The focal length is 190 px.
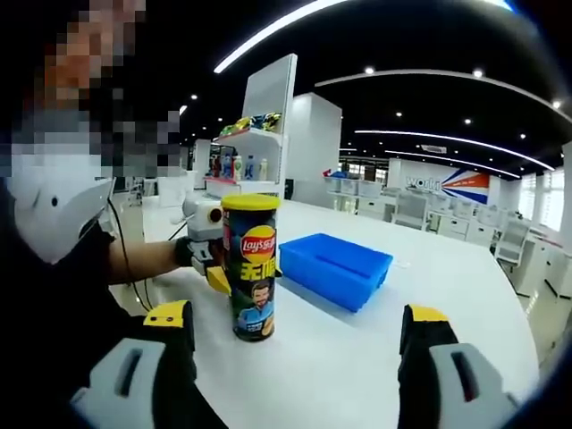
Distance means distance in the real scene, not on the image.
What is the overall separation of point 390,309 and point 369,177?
18.495 ft

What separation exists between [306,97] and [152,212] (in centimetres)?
304.5

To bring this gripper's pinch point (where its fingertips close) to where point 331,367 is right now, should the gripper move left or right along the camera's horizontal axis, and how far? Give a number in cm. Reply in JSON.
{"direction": "right", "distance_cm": 3.8}

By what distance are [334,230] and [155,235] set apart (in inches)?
30.51

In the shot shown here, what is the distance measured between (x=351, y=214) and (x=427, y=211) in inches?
58.51

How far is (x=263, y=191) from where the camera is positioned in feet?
4.468

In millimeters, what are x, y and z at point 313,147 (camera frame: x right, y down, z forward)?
(304, -1139, 3039)

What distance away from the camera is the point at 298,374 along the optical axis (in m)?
0.183

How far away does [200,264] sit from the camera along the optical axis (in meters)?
0.226

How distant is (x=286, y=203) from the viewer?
1447 millimetres

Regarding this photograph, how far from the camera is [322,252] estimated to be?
0.539 m

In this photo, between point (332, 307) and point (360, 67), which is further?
point (360, 67)

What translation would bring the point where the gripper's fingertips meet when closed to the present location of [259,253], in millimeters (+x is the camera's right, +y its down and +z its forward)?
(-50, -14, 72)

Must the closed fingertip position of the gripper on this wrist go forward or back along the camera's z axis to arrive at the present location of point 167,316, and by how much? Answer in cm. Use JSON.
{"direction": "back", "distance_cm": 5.9}

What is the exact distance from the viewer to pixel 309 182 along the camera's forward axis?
3027 mm

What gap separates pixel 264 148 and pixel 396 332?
1.496m

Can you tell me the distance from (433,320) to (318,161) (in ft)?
10.730

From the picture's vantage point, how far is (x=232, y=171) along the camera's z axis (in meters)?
1.318

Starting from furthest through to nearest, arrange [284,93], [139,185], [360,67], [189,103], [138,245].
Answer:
[139,185] → [189,103] → [360,67] → [284,93] → [138,245]

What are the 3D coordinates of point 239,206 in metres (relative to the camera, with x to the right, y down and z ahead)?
(-0.055, -0.009, 0.181)

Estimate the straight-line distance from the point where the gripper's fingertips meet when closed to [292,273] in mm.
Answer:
301

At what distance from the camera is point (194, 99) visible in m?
3.286

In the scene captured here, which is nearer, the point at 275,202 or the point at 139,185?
the point at 275,202

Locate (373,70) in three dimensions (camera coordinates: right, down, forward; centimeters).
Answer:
(116.4, -217.3, 202.0)

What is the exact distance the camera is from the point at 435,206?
189.2 cm

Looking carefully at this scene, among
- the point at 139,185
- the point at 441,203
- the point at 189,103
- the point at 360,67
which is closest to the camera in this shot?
the point at 441,203

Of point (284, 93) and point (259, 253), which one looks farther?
point (284, 93)
